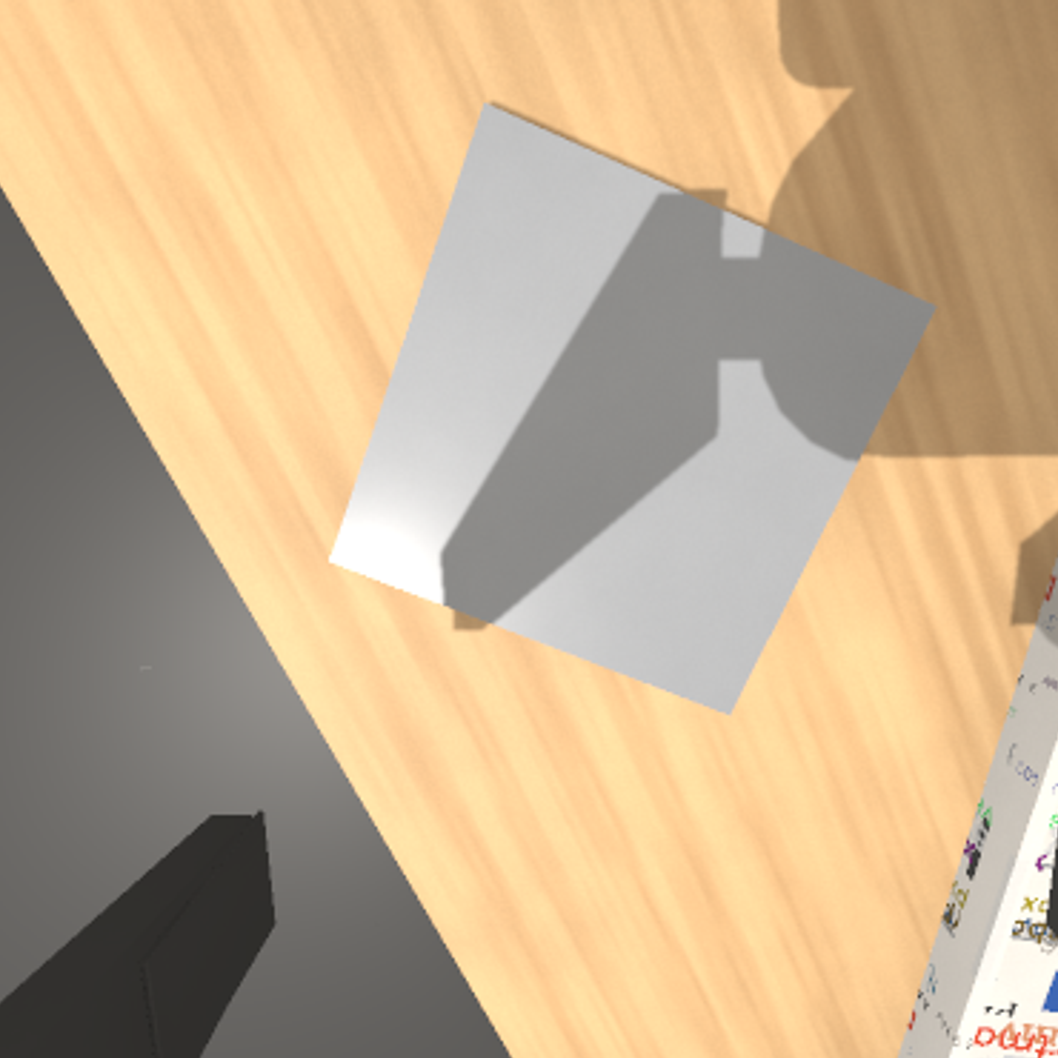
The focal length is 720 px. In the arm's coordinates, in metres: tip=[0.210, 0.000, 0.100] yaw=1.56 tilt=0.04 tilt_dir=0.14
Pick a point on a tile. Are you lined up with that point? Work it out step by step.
Tile: at (619, 416)
Where the gripper would land: (627, 681)
Offset right in the picture ≈ -0.003 m
Offset up in the picture ≈ 0.058 m
Picture right, in the arm's axes = (cos(yaw), sin(yaw)) = (cos(1.56), sin(1.56)) = (0.011, 1.000)
Picture up, in the arm's axes = (-sin(yaw), cos(yaw)) = (-1.000, 0.011)
Move = offset right × picture right + offset up × picture up = -0.003 × (0.011, 1.000) + 0.058 × (-1.000, 0.011) = (-0.058, -0.002) m
Target = tip + move = (0.210, 0.000) + (-0.058, -0.002) = (0.152, -0.002) m
Distance to move = √((-0.058)² + (-0.002)²) = 0.058 m
Lined up (within 0.02 m)? 0.058 ≥ 0.02, so no
